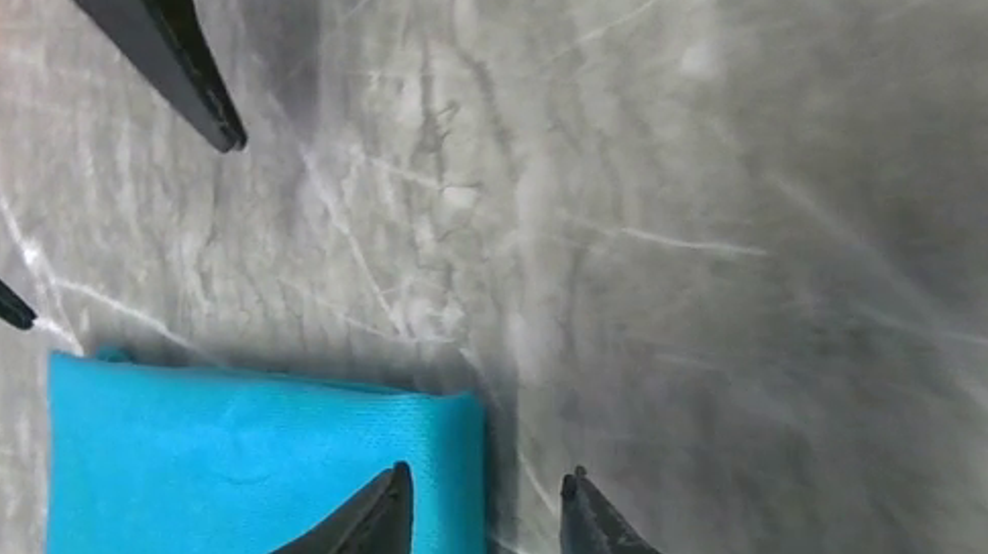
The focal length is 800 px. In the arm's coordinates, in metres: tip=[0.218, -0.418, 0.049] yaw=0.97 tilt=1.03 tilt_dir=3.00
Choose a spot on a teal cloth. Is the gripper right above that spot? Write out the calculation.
Teal cloth: at (186, 473)
Going straight down, the gripper lands at: (577, 477)
Gap right in the picture ≈ -0.122 m
Gap up in the picture ≈ -0.006 m
Picture right, in the arm's axes = (cos(yaw), sin(yaw)) = (cos(0.97), sin(0.97)) = (0.565, 0.825)
Picture up, in the arm's axes = (-sin(yaw), cos(yaw)) = (-0.825, 0.565)
Move = gap right × picture right + gap up × picture up = -0.122 × (0.565, 0.825) + (-0.006) × (-0.825, 0.565) = (-0.064, -0.104) m
New position = tip + move = (0.218, -0.418) + (-0.064, -0.104) = (0.154, -0.522) m
Length of the move = √((-0.064)² + (-0.104)²) = 0.122 m
Lined up (within 0.02 m)? 0.122 ≥ 0.02, so no
